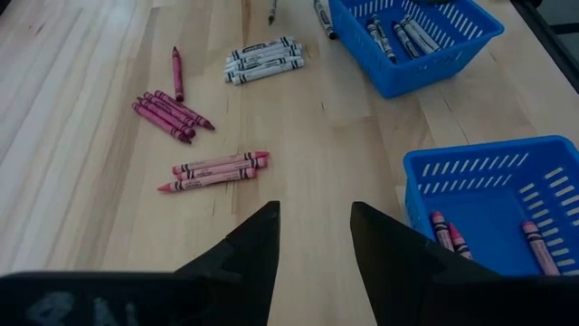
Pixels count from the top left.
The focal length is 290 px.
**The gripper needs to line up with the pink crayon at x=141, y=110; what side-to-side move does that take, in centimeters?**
Left: 17.4 cm.

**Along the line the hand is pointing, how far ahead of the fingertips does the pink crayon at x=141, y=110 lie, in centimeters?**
~22.2 cm.

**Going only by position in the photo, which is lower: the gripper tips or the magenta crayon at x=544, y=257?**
The magenta crayon at x=544, y=257.

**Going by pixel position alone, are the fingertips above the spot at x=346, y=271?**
Yes.

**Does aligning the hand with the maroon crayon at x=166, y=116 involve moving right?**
No.

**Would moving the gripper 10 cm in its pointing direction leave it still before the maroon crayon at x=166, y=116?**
Yes.

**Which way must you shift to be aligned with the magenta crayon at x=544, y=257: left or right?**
Right.

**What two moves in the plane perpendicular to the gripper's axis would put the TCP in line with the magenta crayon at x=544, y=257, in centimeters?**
Right: 17.0 cm, down: 7.7 cm.

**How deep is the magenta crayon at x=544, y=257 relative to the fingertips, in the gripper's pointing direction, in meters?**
~0.076 m.

